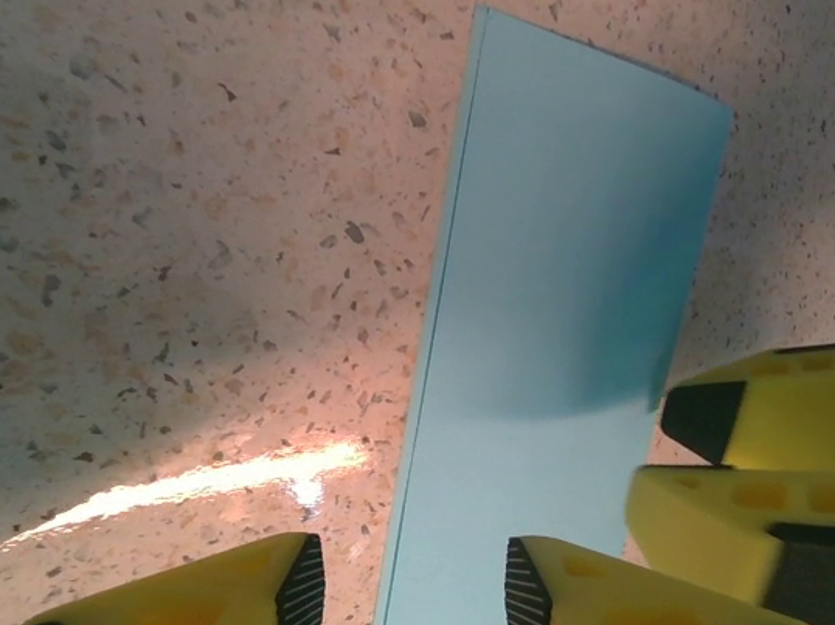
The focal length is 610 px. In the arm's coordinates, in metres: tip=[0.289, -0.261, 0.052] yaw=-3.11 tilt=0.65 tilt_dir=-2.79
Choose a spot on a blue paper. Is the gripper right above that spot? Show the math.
Blue paper: pixel (587, 155)
Going straight down, the gripper lands at: (298, 458)
Gap right in the picture ≈ 0.080 m
Gap up in the picture ≈ 0.062 m
Picture right, in the arm's axes = (cos(yaw), sin(yaw)) = (cos(-3.11), sin(-3.11)) = (-1.000, -0.032)
Picture up, in the arm's axes = (-sin(yaw), cos(yaw)) = (0.032, -1.000)
Move = gap right × picture right + gap up × picture up = 0.080 × (-1.000, -0.032) + 0.062 × (0.032, -1.000) = (-0.078, -0.065) m
New position = tip + move = (0.289, -0.261) + (-0.078, -0.065) = (0.211, -0.326) m
Length of the move = √((-0.078)² + (-0.065)²) = 0.102 m
Lined up (within 0.02 m)? 0.102 ≥ 0.02, so no
